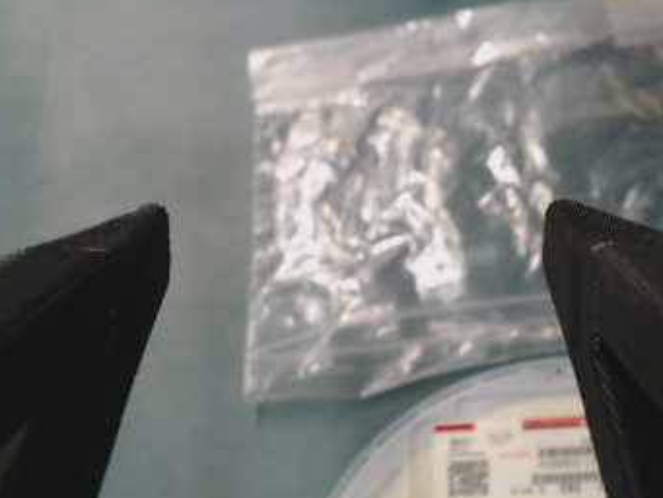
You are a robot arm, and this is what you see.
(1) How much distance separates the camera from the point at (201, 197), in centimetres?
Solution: 57.6 centimetres
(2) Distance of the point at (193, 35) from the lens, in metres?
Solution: 0.659 metres
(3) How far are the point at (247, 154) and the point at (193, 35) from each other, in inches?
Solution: 4.1 inches
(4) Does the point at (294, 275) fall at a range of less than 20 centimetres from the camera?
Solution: no
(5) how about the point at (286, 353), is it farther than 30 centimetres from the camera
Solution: yes
